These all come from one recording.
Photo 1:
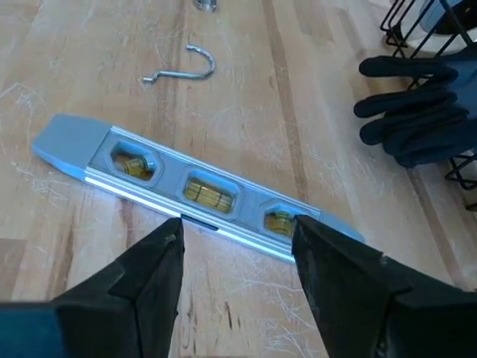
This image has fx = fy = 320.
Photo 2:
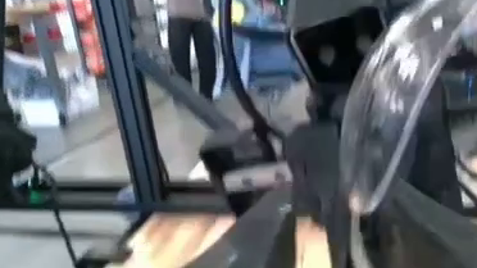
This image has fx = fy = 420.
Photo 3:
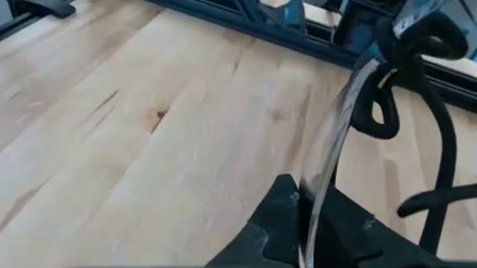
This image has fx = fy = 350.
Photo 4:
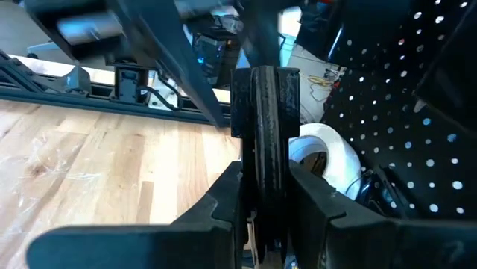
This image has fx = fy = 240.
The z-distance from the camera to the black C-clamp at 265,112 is 84 millimetres.
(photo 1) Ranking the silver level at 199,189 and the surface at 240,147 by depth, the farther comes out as the surface at 240,147.
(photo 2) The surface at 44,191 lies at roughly 689 millimetres from the camera.
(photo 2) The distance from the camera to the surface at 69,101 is 3770 millimetres.
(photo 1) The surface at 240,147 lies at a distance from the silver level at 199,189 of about 61 millimetres.
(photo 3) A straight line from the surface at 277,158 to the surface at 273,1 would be 358 millimetres long.
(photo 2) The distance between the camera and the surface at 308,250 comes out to 464 millimetres.
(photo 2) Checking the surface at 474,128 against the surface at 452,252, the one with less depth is the surface at 452,252.
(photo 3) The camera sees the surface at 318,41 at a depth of 478 millimetres.
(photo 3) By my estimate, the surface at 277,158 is 326 millimetres from the camera.
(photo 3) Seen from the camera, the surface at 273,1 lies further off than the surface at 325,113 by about 192 millimetres.
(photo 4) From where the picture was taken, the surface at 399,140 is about 236 millimetres away.
